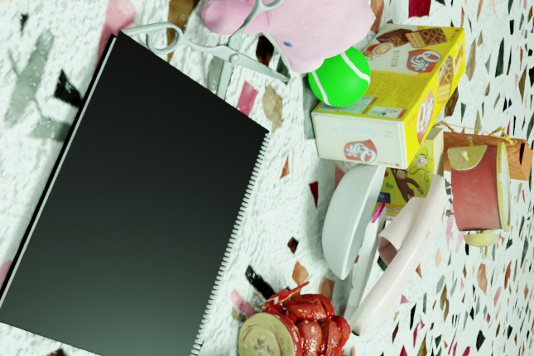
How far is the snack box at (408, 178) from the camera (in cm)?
100.4
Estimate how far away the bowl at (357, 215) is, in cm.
87.6
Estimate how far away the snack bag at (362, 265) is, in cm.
94.8
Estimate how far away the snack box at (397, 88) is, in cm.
89.1
